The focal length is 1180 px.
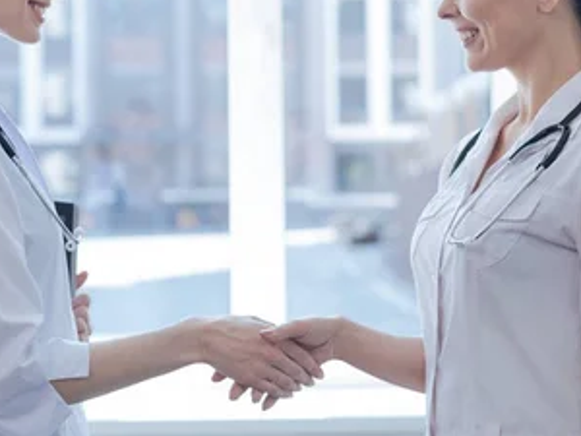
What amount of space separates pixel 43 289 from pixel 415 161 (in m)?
1.76

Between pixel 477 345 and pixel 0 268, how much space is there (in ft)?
1.95

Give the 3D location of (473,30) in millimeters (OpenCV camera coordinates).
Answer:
(262, -270, 1698)

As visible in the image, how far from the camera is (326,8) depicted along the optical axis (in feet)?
10.0

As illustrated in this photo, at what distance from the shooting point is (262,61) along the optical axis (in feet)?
9.64

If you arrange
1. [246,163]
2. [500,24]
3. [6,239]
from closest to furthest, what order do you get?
[6,239]
[500,24]
[246,163]

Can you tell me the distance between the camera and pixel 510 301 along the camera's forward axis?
4.85 ft

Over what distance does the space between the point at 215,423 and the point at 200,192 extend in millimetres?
675

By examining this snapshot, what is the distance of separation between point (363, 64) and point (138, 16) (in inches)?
23.5

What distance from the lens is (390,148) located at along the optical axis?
3104mm

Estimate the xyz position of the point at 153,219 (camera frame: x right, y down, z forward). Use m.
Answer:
(-0.35, 0.01, 3.05)

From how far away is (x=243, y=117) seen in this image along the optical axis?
2949mm

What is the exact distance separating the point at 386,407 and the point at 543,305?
4.44 feet

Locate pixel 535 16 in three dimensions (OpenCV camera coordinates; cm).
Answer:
(33, -27, 161)

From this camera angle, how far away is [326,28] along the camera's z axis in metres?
3.06

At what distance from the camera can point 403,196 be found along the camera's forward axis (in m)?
3.12

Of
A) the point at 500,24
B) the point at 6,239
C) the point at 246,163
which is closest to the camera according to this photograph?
the point at 6,239

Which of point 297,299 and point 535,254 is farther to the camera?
point 297,299

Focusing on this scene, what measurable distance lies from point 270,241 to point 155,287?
0.33 m

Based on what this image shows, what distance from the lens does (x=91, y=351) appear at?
4.76 feet

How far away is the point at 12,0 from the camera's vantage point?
5.16 feet

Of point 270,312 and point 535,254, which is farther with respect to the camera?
point 270,312
